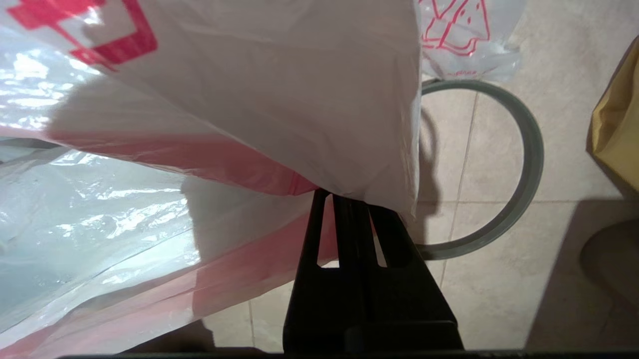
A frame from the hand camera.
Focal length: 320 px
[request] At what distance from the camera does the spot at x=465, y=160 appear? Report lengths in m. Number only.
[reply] 0.416
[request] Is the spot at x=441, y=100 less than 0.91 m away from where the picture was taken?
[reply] yes
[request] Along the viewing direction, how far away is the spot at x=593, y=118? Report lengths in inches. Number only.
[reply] 15.7
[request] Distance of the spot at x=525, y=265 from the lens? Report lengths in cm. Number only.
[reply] 48.7
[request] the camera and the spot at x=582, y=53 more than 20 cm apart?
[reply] yes
